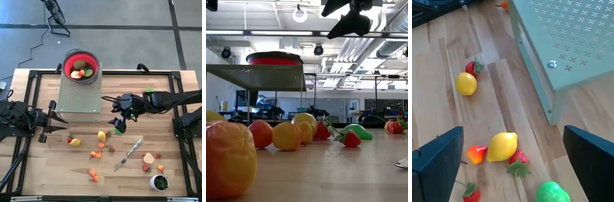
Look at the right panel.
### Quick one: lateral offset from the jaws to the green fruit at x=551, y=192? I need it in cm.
right 6.4 centimeters

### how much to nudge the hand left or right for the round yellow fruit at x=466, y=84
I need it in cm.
left 7.7 centimeters

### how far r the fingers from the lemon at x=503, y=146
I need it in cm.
18.9 centimeters

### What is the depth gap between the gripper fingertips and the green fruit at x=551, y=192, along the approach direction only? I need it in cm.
10.3 centimeters

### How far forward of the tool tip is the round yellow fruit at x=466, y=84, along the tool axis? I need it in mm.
251 millimeters

